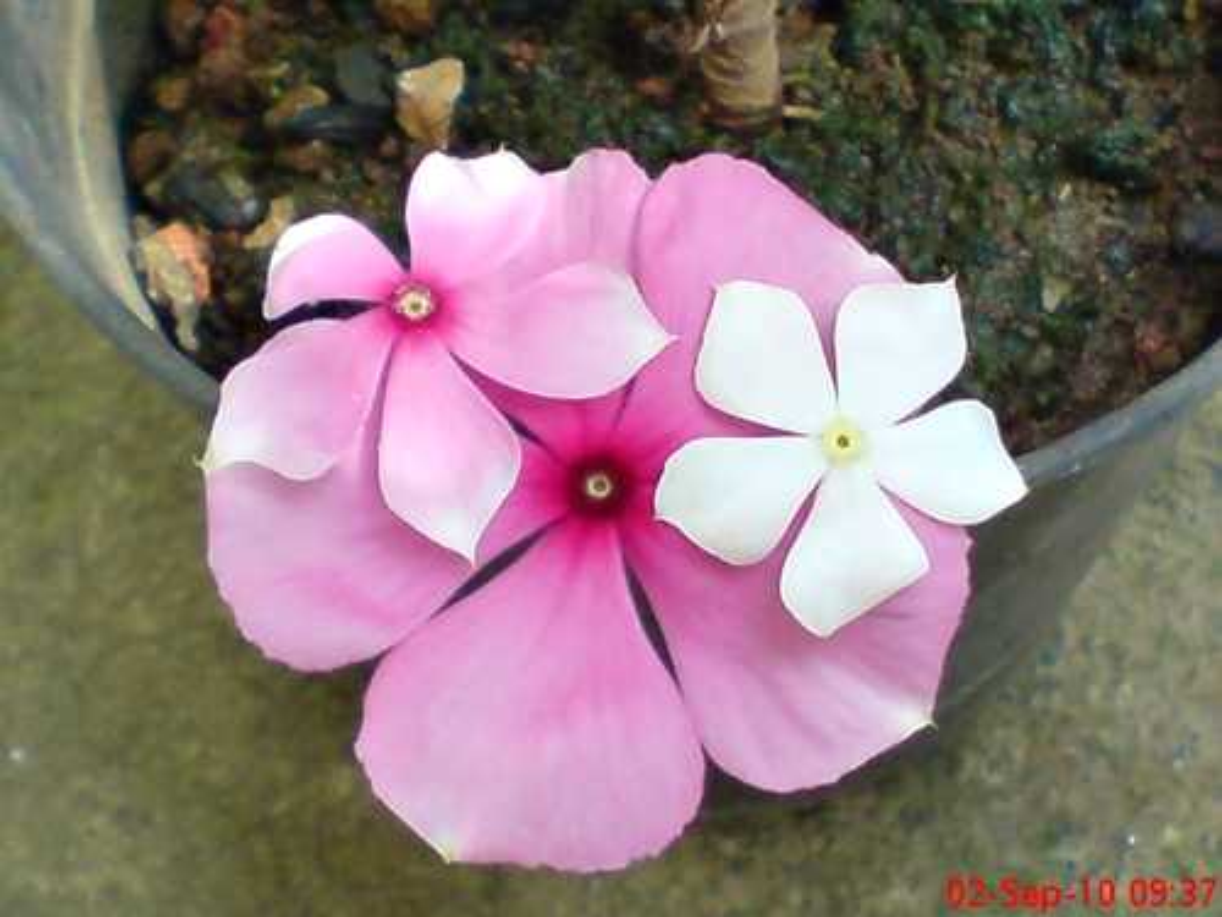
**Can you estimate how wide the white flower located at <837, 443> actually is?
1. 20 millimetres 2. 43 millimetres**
1

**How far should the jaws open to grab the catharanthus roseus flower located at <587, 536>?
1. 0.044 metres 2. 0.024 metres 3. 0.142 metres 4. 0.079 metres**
1

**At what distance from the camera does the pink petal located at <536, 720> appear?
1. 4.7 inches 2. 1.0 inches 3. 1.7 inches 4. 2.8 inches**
1

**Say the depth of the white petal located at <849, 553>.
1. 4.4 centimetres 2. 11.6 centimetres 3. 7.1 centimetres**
2

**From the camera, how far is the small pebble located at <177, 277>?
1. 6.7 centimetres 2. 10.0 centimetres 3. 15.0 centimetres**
3

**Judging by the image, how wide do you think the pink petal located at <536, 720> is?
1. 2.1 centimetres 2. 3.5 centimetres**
1

